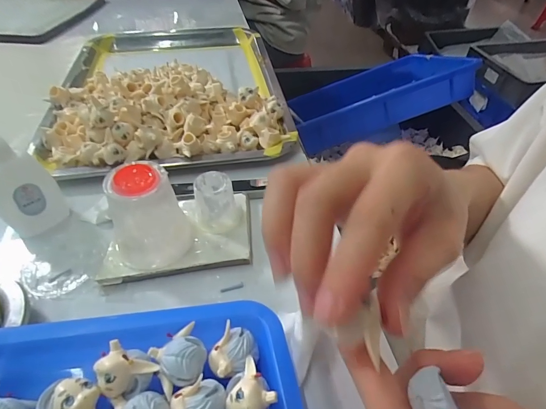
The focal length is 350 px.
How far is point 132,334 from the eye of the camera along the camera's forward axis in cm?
19.1

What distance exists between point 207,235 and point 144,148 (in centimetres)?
11.8

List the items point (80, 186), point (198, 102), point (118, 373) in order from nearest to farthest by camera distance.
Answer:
point (118, 373)
point (80, 186)
point (198, 102)

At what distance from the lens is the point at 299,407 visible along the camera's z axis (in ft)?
0.60

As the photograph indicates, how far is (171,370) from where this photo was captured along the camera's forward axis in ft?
0.59

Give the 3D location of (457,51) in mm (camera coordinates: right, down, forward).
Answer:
(1073, -896, 2057)

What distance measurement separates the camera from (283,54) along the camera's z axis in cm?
113.7

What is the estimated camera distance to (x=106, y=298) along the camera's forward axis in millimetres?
245

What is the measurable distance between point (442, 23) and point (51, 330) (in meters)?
2.86

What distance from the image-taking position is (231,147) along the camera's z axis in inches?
13.38

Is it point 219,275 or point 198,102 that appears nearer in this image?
point 219,275

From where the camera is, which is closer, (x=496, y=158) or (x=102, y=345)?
(x=102, y=345)

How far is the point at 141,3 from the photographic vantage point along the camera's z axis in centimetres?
80.1

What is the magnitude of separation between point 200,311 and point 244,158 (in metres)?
0.17

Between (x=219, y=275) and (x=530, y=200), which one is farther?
(x=219, y=275)

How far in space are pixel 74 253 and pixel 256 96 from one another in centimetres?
23.1

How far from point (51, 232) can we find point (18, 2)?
2.348ft

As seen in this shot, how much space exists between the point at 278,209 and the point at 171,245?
14.2 centimetres

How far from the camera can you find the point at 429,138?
77.3 cm

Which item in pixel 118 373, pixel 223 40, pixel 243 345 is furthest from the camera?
pixel 223 40

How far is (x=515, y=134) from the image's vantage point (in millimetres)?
278

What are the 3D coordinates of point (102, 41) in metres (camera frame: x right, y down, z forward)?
(-0.263, -0.252, 0.544)

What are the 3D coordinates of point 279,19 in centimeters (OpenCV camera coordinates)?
(2.0, -54.7, 104.2)
